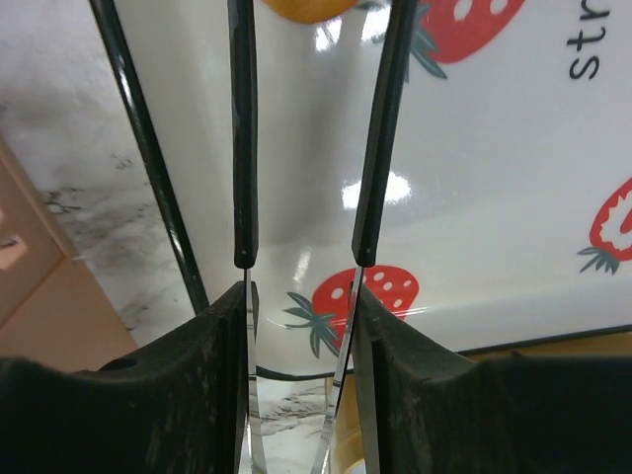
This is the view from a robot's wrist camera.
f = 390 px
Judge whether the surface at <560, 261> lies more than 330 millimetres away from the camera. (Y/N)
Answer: N.
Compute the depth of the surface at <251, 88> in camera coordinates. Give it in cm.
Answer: Approximately 11.4 centimetres.
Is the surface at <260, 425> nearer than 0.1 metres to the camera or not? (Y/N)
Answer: N.
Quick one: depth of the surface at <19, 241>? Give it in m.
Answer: Approximately 0.137 metres.
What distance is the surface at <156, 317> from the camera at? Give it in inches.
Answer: Approximately 7.3 inches.
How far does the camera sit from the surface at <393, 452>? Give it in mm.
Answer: Approximately 69 millimetres.
